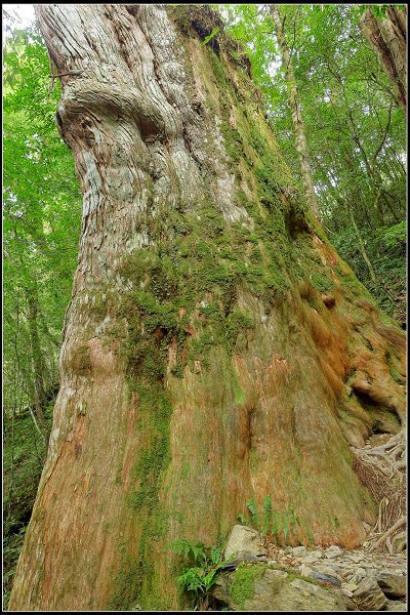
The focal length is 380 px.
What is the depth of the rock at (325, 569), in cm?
233.6
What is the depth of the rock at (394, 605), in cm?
203.6
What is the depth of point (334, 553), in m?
2.635
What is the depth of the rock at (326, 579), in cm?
219.3
